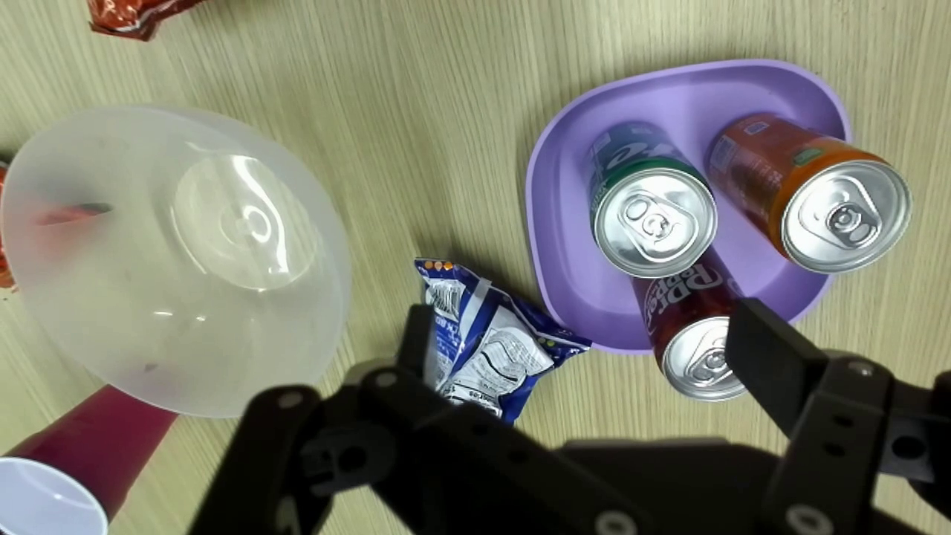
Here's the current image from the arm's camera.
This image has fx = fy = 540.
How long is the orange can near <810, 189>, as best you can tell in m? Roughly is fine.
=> 0.12 m.
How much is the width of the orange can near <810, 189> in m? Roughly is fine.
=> 0.06 m.
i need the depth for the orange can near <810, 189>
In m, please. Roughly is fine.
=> 0.24 m.
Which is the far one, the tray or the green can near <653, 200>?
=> The tray.
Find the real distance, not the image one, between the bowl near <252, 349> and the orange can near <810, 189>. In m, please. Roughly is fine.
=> 0.36 m.
